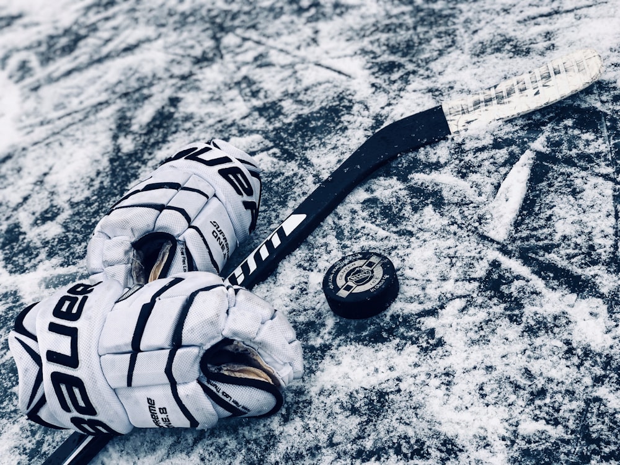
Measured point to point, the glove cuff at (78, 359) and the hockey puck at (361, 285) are 29.8 centimeters apart.
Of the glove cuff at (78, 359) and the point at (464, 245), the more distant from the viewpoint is the point at (464, 245).
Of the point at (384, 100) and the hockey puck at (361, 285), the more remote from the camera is the point at (384, 100).
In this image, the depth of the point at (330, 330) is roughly 91.7 centimeters.
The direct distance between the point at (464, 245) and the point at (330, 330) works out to 18.2 centimeters.
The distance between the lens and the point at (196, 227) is 92.5 centimeters.
